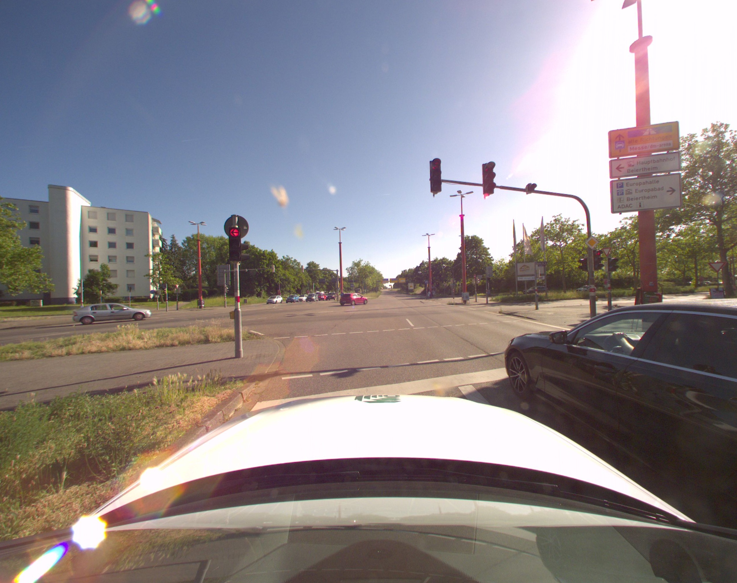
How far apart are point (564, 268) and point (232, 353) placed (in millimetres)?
42122

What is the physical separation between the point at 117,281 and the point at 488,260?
7928 centimetres

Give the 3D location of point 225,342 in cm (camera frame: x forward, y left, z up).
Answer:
(927, 498, -173)

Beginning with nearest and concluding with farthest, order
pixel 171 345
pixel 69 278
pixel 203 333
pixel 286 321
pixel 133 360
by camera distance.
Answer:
pixel 133 360 → pixel 171 345 → pixel 203 333 → pixel 286 321 → pixel 69 278

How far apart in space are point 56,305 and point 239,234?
65237 mm

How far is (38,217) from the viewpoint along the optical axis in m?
49.2

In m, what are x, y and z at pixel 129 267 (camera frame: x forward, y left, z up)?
(55.39, 49.03, 4.40)

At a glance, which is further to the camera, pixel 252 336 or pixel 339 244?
pixel 339 244

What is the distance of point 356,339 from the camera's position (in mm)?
9165

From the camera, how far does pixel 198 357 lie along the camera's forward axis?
274 inches

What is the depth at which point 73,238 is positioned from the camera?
48905 mm

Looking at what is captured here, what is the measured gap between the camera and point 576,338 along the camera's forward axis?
9.80 ft

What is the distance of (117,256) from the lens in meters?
54.6

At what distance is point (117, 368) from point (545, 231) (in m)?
39.3

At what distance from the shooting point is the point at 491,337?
353 inches

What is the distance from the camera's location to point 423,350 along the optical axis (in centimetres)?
729

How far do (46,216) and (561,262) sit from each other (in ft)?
281

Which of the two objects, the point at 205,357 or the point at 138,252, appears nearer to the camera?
the point at 205,357

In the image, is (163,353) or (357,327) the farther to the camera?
(357,327)

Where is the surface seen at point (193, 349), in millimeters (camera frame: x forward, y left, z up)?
(8087, 5295, -1723)

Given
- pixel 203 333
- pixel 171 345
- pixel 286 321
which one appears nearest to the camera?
pixel 171 345

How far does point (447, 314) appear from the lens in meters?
17.6

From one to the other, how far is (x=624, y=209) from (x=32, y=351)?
63.8ft
